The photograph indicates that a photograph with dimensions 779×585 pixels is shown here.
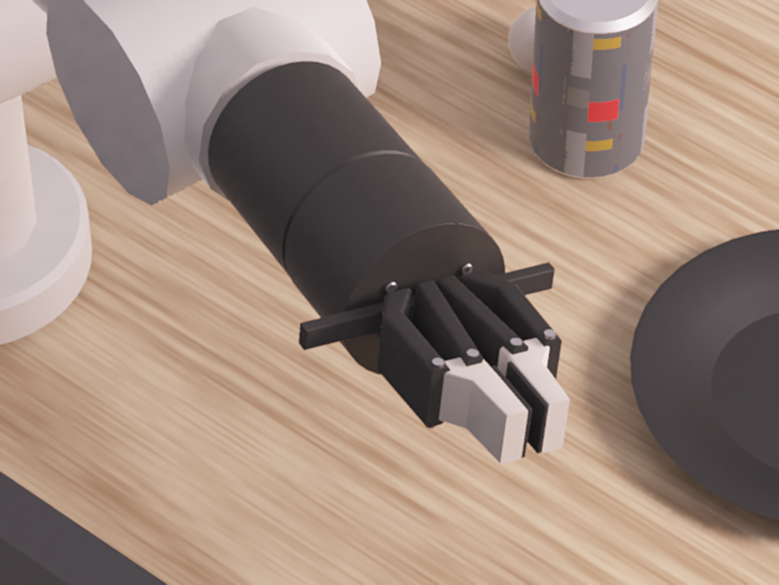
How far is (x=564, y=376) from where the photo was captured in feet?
5.32

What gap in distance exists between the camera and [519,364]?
115.5 cm

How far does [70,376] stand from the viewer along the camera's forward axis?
1620mm

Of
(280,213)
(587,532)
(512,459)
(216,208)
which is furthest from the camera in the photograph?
(216,208)

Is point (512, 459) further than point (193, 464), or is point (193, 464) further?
point (193, 464)

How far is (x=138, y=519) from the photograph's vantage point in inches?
61.34

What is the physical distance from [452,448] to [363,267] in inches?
16.65

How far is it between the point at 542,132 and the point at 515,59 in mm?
73

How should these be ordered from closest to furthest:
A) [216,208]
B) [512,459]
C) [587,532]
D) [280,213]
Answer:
[512,459]
[280,213]
[587,532]
[216,208]

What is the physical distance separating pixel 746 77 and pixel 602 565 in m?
0.36

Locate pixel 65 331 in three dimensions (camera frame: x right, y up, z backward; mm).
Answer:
(-175, -21, -1640)

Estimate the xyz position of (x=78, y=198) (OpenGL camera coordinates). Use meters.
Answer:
(-0.170, 0.051, -1.657)

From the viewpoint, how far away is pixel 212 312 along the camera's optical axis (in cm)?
165.0

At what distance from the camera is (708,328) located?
5.355ft

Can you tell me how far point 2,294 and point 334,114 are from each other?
1.382ft

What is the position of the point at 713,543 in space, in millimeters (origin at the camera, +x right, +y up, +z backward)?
(165, -128, -1549)

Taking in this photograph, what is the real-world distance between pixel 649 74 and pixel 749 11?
15.1 cm

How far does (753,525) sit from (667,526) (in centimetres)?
4.4

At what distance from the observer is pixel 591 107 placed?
65.66 inches

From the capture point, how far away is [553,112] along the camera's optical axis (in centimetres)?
168.2

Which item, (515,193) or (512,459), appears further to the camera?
(515,193)

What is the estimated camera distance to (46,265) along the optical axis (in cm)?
162.5

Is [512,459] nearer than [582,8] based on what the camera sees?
Yes
